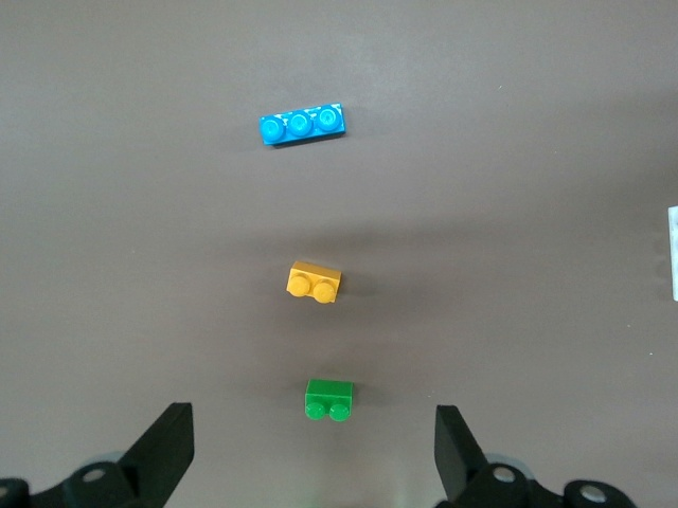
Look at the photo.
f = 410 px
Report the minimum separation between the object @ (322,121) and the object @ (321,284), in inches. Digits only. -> 5.7
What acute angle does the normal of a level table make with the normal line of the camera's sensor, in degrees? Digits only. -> 15
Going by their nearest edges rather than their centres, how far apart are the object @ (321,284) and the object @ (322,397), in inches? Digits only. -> 5.3
